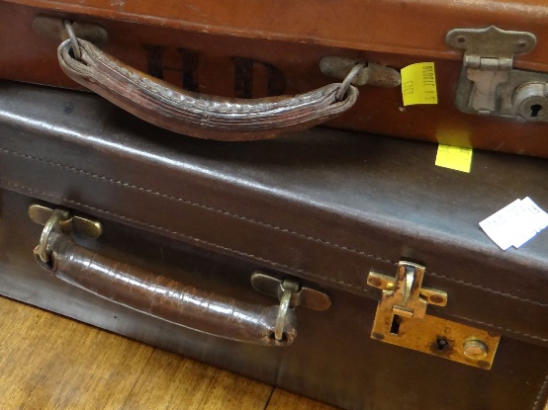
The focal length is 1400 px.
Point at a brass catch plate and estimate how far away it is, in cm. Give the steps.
Position in the image: (423, 324)
Endpoints: (368, 281), (491, 366)
Size in pixels = √((491 - 368)² + (366 - 281)²) = 150 px
Physical size ≈ 7.0 cm
Distance = focal length · physical size / size in pixels = 1400 · 7.0 / 150 = 65.3 cm
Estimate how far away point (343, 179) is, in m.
0.660
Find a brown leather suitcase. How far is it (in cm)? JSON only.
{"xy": [251, 21], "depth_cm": 64.5}
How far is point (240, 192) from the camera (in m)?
0.658
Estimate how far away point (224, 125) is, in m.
0.633
